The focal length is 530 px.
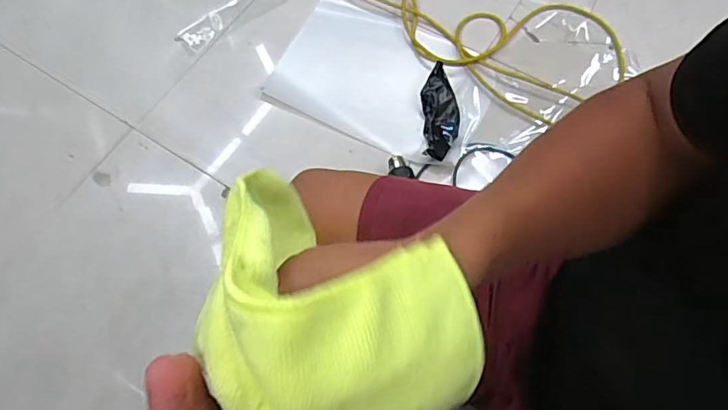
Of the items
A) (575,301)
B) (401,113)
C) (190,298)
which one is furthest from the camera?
(401,113)

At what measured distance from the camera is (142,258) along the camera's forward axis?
1.09 m

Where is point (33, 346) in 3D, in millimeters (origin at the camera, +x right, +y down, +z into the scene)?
(-633, 270, 1037)

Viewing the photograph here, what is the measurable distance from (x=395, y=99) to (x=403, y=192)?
2.191 ft

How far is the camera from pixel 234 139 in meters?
1.18

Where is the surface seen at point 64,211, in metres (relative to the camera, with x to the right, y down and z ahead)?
(-0.635, 0.012, 1.135)

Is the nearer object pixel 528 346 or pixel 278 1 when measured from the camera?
pixel 528 346

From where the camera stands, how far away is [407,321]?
236 mm

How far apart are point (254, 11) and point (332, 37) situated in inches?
8.45

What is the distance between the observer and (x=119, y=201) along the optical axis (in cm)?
113.3

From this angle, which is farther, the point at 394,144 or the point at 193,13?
the point at 193,13

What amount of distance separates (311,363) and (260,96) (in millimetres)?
1080

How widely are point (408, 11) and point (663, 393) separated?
3.490 ft

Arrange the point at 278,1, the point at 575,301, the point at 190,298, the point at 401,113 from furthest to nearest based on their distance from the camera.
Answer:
the point at 278,1, the point at 401,113, the point at 190,298, the point at 575,301

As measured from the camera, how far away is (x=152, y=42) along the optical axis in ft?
4.42

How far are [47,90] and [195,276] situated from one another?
0.62 meters

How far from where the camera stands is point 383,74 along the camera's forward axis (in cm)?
120.8

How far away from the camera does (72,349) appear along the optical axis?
40.63 inches

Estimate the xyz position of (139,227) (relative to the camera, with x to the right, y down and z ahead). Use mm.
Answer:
(-467, 45, 1111)

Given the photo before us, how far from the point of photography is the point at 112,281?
3.528 ft

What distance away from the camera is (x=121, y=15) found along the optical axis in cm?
136.7

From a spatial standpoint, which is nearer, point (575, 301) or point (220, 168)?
point (575, 301)

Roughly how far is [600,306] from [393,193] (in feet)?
0.73
